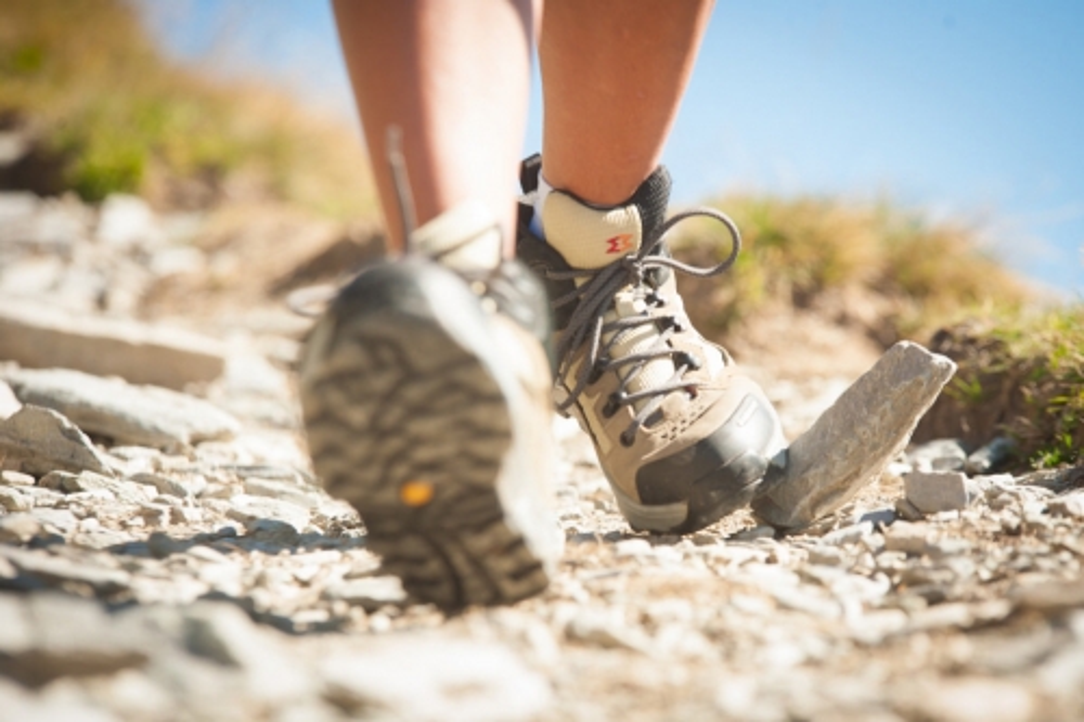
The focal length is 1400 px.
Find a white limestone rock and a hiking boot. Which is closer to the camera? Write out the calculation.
White limestone rock: at (855, 436), depth ≈ 80.5 cm
Hiking boot: at (439, 415), depth ≈ 59.7 cm
Depths: 59.7 < 80.5
Closer to the camera: hiking boot
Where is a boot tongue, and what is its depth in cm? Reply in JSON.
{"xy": [605, 224], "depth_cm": 79.6}
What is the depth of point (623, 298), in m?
0.81
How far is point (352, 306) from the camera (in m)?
0.59
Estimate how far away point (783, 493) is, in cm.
81.2
